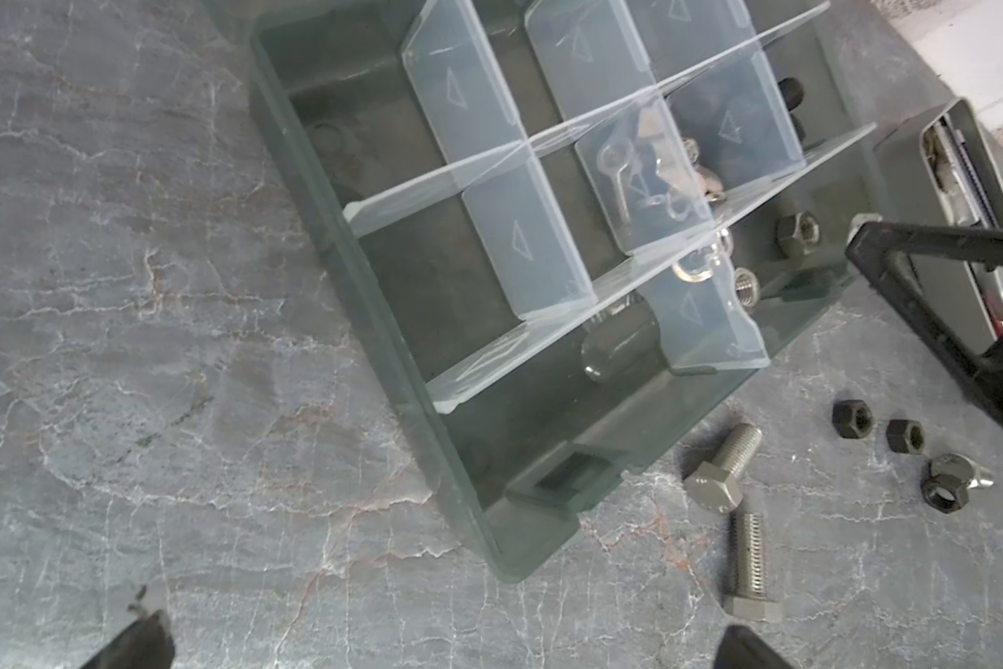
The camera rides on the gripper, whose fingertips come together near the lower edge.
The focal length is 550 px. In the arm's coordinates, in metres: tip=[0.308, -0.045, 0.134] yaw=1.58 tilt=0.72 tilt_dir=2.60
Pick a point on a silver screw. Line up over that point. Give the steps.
Silver screw: at (750, 604)
Where the gripper would land: (295, 520)
Offset right in the picture: about 0.223 m
Offset up in the picture: about -0.052 m
Picture right, in the arm's axes = (cos(yaw), sin(yaw)) = (cos(1.58), sin(1.58)) = (-0.009, 1.000)
Picture up, in the arm's axes = (-sin(yaw), cos(yaw)) = (-1.000, -0.009)
Move = offset right * picture right + offset up * picture up = 0.223 * (-0.009, 1.000) + (-0.052) * (-1.000, -0.009) = (0.050, 0.223) m
Goal = tip + move = (0.308, -0.045) + (0.050, 0.223) = (0.358, 0.178) m
Length of the move = sqrt(0.050^2 + 0.223^2) = 0.229 m
Lined up before the move (within 0.02 m)? 0.229 >= 0.02, so no
